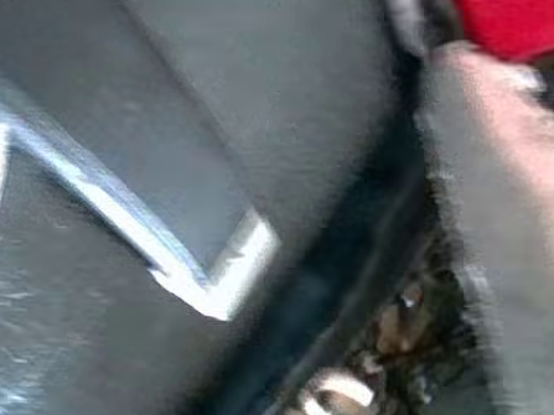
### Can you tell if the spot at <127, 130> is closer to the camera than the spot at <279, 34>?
Yes

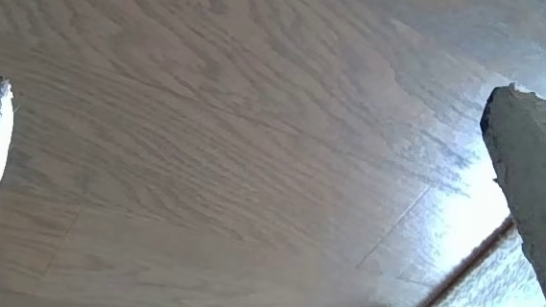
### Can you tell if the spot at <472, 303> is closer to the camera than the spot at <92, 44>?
No

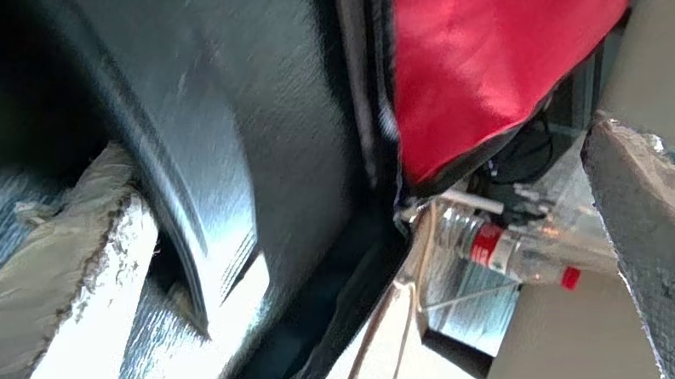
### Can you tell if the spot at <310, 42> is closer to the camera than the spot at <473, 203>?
Yes

